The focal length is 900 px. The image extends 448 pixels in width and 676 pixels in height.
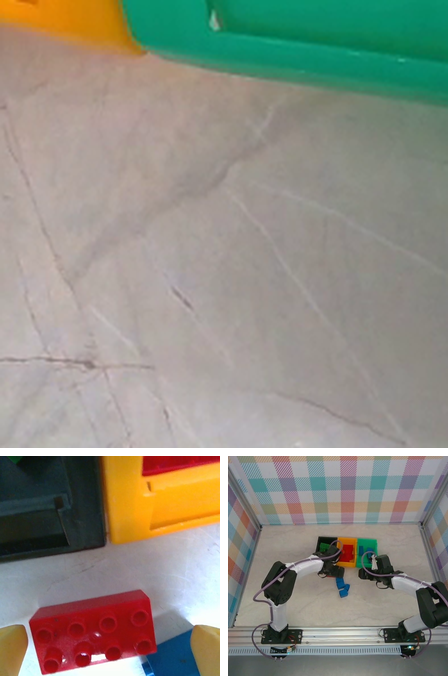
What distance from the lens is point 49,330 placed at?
0.580 ft

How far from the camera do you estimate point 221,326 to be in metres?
0.159

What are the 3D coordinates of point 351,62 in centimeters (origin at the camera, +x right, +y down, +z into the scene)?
(1.7, -2.1, 11.6)

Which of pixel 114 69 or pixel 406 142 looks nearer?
pixel 406 142

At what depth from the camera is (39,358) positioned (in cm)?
17.7

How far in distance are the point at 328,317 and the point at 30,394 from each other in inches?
2.53

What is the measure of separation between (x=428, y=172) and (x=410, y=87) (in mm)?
32

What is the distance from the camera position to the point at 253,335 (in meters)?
0.156

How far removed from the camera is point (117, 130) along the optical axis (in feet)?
0.572

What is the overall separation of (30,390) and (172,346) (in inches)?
1.31

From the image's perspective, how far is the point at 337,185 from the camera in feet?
0.496

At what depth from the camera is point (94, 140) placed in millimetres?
177

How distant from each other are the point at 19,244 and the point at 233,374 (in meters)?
0.055

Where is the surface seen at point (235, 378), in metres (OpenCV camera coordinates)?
(0.002, 0.027, 0.156)

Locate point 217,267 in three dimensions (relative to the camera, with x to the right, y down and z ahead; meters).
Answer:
(-0.001, 0.008, 0.161)

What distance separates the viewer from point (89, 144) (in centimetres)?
17.7

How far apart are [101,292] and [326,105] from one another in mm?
56

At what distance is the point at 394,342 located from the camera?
143 millimetres
